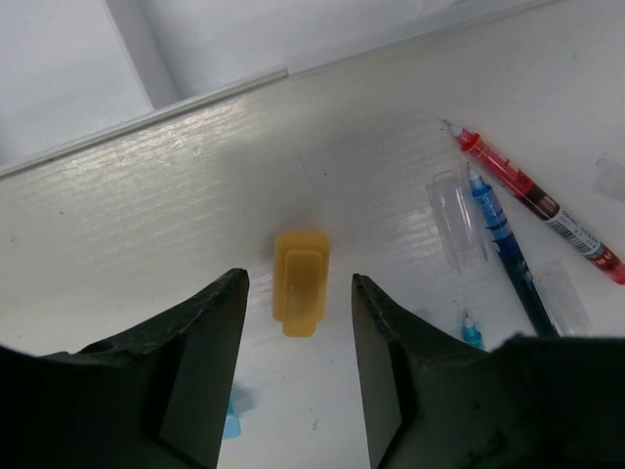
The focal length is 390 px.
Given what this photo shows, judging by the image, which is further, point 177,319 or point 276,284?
point 276,284

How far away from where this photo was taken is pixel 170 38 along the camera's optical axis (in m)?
0.14

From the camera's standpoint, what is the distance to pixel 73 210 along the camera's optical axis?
157mm

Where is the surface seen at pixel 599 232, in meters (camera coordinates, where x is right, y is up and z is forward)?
(0.135, 0.003, 0.179)

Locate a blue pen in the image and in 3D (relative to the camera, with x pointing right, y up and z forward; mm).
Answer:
(502, 245), at (85, -3, 171)

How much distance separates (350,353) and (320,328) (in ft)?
0.07

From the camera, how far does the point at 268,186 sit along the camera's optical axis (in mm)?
160

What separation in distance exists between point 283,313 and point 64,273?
9.7cm

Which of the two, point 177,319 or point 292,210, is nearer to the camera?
point 177,319

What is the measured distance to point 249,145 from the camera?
0.15 m

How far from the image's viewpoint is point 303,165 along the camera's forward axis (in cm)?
15.8

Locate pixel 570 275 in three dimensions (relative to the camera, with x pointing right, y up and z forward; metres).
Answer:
(0.127, -0.018, 0.186)

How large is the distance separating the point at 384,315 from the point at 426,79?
0.332ft

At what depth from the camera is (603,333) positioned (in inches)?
7.86

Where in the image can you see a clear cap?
(457, 220)

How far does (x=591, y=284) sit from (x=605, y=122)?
7.8 centimetres

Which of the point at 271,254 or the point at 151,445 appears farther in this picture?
the point at 271,254

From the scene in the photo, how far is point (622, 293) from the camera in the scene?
192 millimetres

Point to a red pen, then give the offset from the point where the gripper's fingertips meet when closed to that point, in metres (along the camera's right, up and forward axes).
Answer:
(537, 205), offset (0.104, 0.031, 0.016)

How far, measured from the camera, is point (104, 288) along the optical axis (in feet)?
0.56

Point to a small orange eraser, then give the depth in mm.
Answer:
[301, 293], 160 mm
